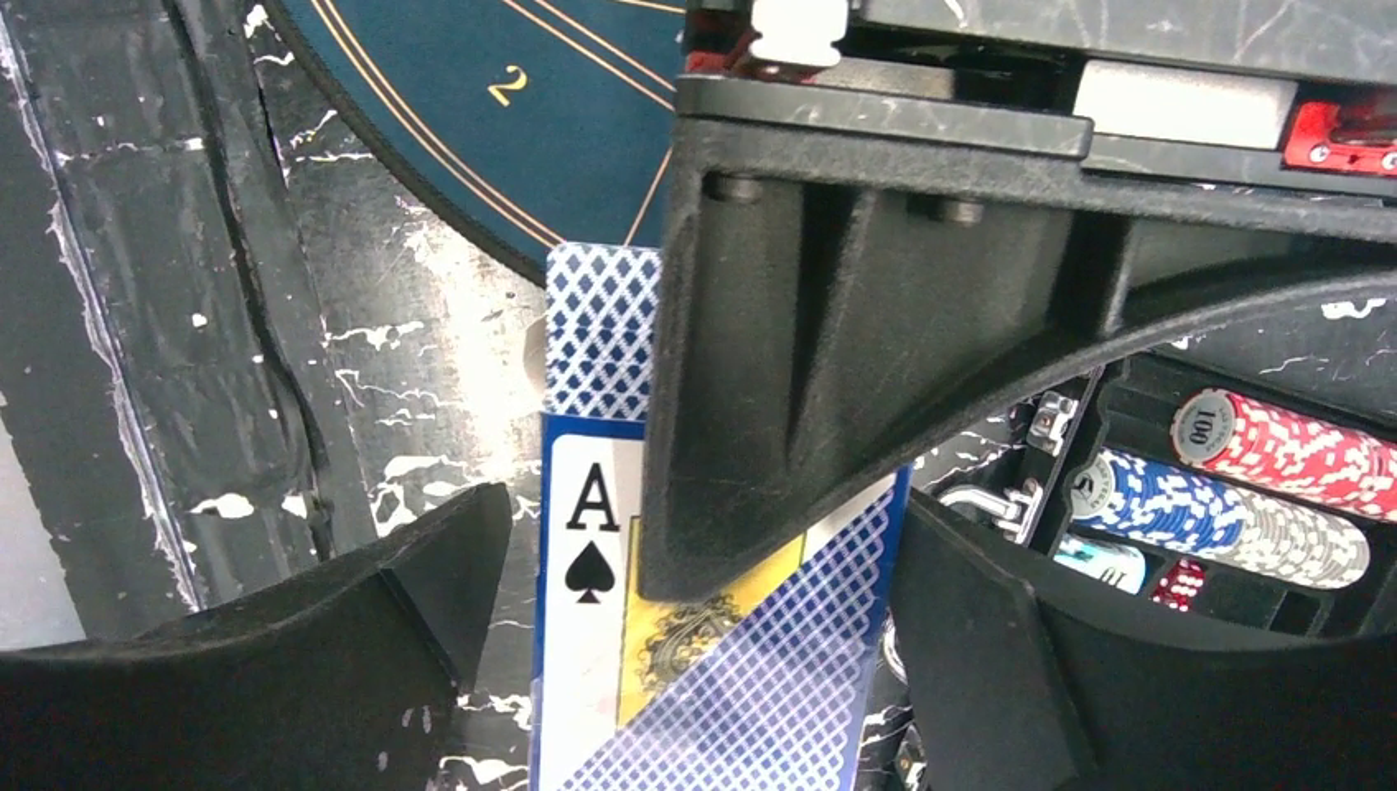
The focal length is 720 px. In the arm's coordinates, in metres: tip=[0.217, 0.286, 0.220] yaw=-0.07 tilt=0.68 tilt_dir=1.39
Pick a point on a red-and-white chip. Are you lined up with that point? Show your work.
Red-and-white chip: at (1249, 440)
Spot straight below the gripper: (690, 494)
Gap right in the image ~ 0.278 m
Gap up in the image ~ -0.037 m, ignoring height (the point only appears above the landing spot because of the viewpoint)
Image right, in the arm's axes = (cos(yaw), sin(yaw)) = (cos(-0.07), sin(-0.07)) = (0.998, -0.070)
Image up, in the arm's axes = (-sin(yaw), cos(yaw)) = (0.070, 0.998)
Move = gap right * image right + gap up * image up = 0.278 * (0.998, -0.070) + (-0.037) * (0.070, 0.998) = (0.275, -0.056) m
Target = tip + move = (0.217, 0.286) + (0.275, -0.056) = (0.492, 0.230) m
Length of the move = sqrt(0.275**2 + (-0.056)**2) = 0.281 m
Lined up (within 0.02 m)? 0.281 >= 0.02, so no
